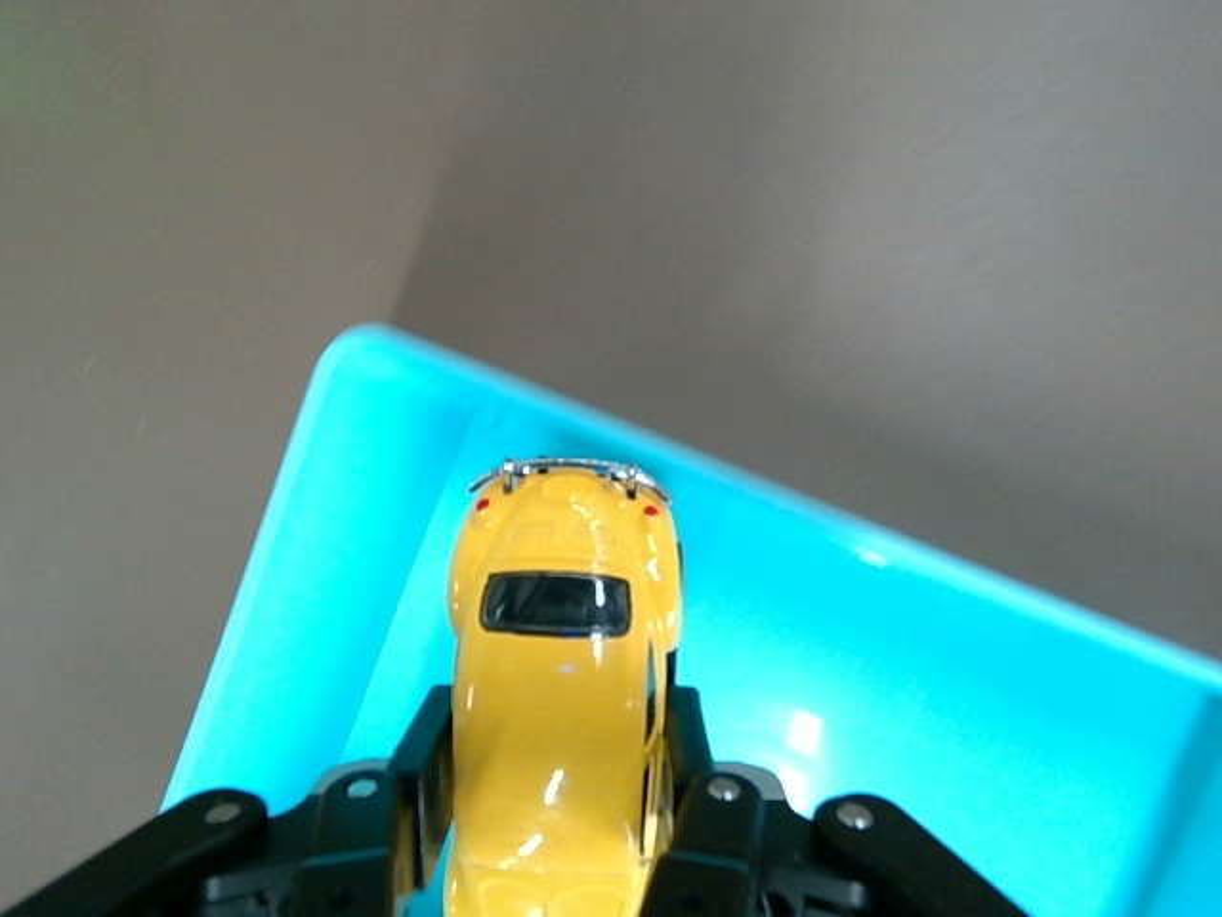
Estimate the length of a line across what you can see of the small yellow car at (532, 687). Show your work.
True span ≈ 3.8 cm
Edges: (456, 687), (666, 689)
Apparent span = √((666 − 456)² + (689 − 687)²) = 210 px
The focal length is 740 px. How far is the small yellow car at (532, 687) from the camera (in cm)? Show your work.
Distance from the camera = focal length × true span / apparent span = 740 × 3.8 / 210 = 13.4 cm
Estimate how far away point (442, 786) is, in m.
0.138
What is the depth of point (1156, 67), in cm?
25.7
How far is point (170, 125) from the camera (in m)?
0.309
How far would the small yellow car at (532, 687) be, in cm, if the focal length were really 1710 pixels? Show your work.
Distance from the camera = focal length × true span / apparent span = 1710 × 3.8 / 210 = 30.9 cm
